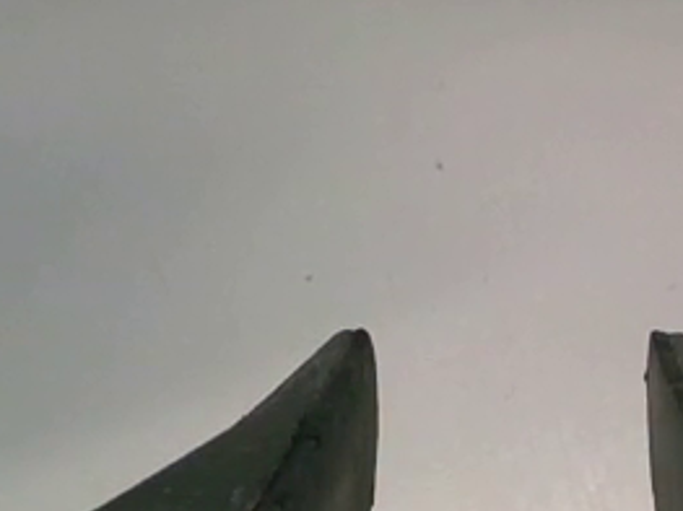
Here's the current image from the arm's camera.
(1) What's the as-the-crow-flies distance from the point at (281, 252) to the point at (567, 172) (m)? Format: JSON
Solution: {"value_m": 0.068}
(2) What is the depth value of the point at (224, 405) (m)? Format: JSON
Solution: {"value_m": 0.230}
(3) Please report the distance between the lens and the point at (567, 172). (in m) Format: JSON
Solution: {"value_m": 0.253}
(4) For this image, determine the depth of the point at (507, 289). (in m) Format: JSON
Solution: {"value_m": 0.247}
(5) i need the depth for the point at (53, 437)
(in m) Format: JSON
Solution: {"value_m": 0.222}
